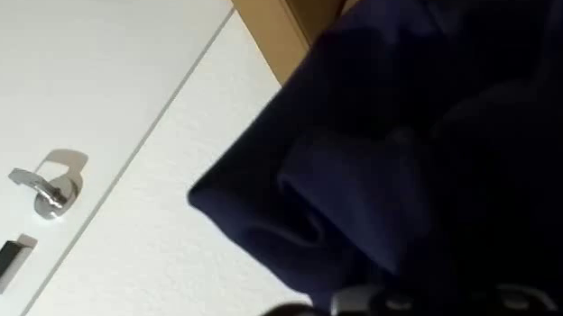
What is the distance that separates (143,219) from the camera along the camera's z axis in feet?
3.801

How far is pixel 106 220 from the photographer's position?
1190mm

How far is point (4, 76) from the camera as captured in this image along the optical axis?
156.6cm

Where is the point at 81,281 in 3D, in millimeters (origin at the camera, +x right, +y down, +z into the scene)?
(-340, 211, 1125)

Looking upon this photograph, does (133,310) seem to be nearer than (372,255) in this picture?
No

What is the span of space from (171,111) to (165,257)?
331 millimetres

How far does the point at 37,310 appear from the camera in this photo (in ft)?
3.691

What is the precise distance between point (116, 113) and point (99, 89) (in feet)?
0.327

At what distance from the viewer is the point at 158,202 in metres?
1.171

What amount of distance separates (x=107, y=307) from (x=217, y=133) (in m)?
0.367

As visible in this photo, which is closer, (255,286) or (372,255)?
(372,255)

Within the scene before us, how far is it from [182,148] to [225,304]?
1.142 feet

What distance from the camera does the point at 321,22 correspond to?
0.958 meters

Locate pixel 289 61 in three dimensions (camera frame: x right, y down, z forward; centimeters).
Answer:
(1.2, -14.2, 99.9)

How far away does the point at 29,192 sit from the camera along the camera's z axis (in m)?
1.305

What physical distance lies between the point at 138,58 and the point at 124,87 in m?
0.078

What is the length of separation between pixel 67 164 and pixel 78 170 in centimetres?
3.6

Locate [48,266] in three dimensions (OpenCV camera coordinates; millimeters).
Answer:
(-412, 194, 1172)

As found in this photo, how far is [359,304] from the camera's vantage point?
0.130 m

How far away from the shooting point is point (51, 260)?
117.9cm
